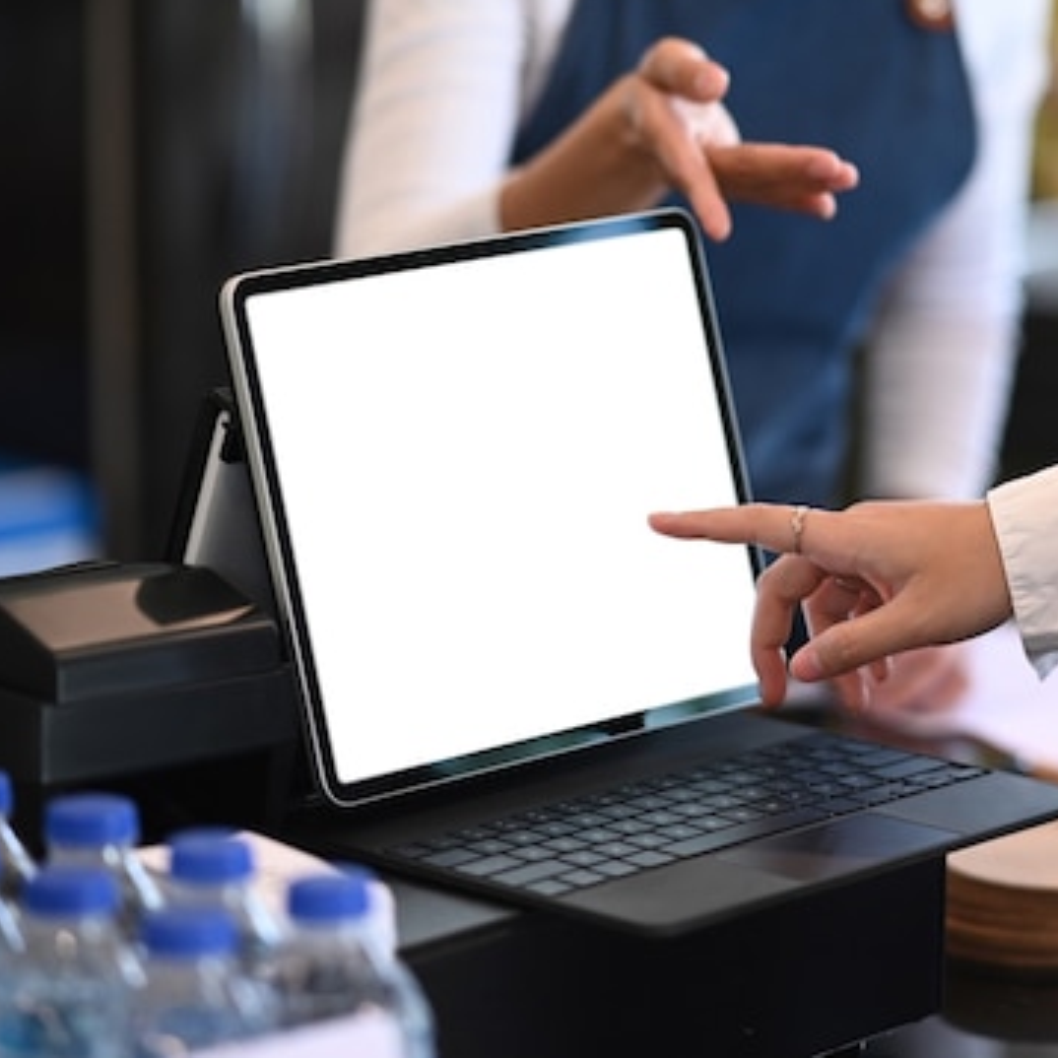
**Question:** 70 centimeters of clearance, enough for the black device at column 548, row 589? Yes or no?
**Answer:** Yes

